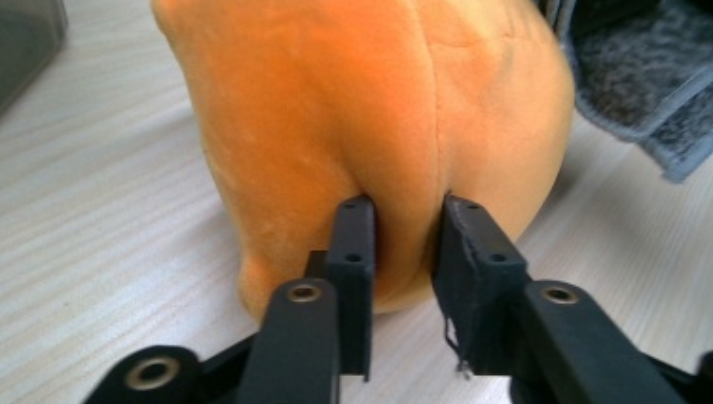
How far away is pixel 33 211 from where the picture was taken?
0.156 meters

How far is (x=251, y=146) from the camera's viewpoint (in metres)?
0.098

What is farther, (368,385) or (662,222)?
(662,222)

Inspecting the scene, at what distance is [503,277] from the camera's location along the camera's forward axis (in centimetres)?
7.3

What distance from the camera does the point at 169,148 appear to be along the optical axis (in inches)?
7.41

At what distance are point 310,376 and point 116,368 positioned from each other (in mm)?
29

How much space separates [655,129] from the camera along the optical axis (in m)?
0.134

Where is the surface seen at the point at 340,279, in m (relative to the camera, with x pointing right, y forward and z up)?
(-0.003, 0.075, -0.014)

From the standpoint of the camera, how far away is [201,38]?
98 mm

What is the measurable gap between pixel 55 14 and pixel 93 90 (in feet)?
0.131

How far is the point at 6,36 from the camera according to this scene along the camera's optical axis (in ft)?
0.565

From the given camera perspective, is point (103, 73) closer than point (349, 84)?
No

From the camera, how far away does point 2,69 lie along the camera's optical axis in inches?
6.88

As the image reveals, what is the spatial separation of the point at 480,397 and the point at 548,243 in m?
0.092

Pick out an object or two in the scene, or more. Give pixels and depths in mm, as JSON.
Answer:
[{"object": "orange plush", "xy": [368, 105], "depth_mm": 100}]

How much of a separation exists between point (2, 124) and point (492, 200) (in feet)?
0.655

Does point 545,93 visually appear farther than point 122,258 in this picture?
No

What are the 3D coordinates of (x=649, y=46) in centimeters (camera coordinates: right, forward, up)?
(10.0, 13.7, 5.3)
